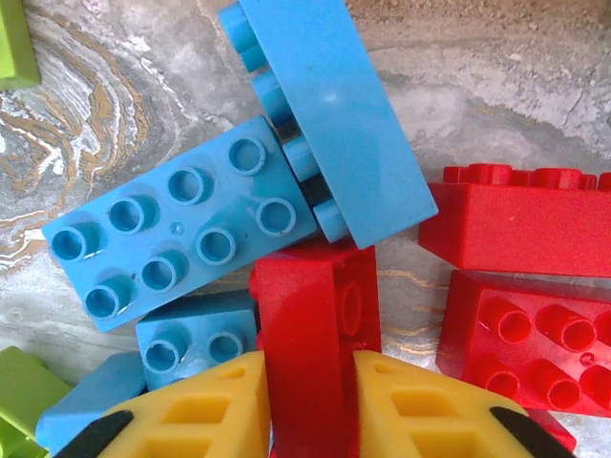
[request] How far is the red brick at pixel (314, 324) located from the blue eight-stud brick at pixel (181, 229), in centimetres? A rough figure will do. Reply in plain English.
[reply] The segment joining the red brick at pixel (314, 324) and the blue eight-stud brick at pixel (181, 229) has a length of 4 cm.
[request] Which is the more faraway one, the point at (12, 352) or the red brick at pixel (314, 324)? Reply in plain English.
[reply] Ranking the point at (12, 352) and the red brick at pixel (314, 324) by depth, the farther comes out as the point at (12, 352).
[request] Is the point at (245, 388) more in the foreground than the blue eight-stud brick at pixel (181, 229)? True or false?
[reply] true
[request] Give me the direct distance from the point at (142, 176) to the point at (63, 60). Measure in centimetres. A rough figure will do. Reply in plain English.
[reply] In the real scene, the point at (142, 176) and the point at (63, 60) are separated by 5 cm, point to point.
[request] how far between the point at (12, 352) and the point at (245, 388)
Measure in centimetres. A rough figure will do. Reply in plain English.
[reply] The point at (245, 388) lies at a distance from the point at (12, 352) of about 8 cm.
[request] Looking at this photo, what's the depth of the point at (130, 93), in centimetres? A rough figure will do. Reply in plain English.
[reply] The range from the camera to the point at (130, 93) is 11 cm.
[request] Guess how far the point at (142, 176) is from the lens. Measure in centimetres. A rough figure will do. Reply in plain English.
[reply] From the lens, the point at (142, 176) is about 9 cm away.
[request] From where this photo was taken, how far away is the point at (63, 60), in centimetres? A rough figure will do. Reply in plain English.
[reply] The photo places the point at (63, 60) at a depth of 11 cm.
